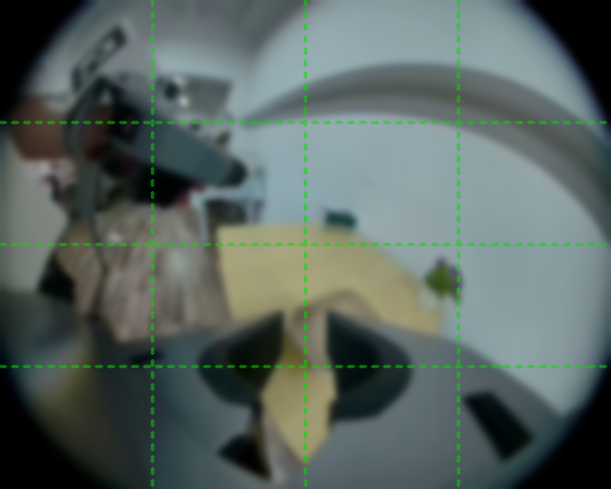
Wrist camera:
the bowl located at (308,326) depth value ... 23.7 centimetres
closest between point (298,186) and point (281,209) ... point (298,186)
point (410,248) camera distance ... 51.0 centimetres
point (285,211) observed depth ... 119.4 centimetres
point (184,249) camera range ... 121.0 centimetres
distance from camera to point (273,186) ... 132.1 centimetres
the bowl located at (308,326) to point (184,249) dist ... 156.0 centimetres
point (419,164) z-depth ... 43.1 centimetres
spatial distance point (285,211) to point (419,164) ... 97.3 centimetres
